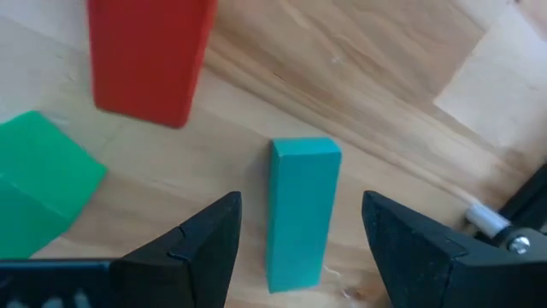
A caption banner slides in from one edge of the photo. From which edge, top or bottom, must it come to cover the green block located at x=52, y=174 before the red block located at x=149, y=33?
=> bottom
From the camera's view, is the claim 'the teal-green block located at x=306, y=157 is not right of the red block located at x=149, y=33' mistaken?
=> yes
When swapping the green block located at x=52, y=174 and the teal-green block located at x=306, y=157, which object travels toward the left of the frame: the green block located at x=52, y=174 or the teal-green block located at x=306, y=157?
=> the teal-green block
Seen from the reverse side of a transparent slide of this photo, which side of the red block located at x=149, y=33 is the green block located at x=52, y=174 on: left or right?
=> right
